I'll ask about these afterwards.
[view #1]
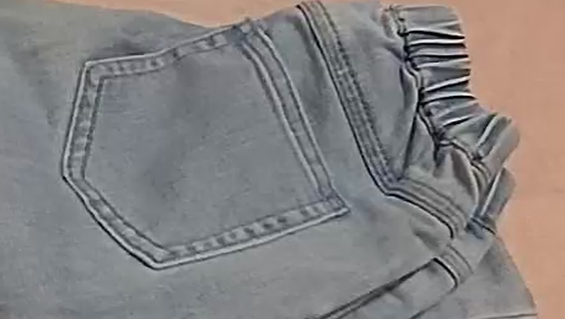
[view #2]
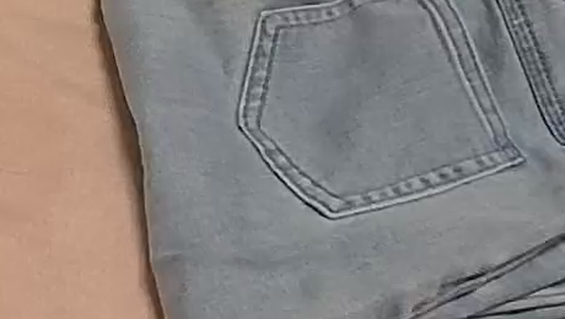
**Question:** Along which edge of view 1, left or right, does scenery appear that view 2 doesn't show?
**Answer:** right

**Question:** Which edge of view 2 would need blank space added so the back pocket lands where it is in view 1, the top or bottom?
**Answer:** top

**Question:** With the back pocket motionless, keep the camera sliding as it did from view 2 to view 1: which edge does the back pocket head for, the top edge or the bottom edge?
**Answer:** the bottom edge

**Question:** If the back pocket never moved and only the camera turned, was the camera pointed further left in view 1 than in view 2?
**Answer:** no

